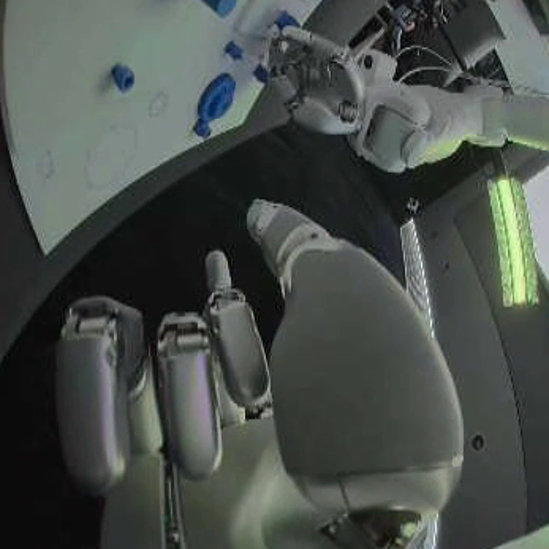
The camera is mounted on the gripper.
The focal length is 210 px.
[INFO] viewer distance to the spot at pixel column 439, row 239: 184.9 centimetres.
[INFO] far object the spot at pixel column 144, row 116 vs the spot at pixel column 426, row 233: The spot at pixel column 426, row 233.
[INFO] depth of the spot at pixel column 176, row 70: 16.4 centimetres.
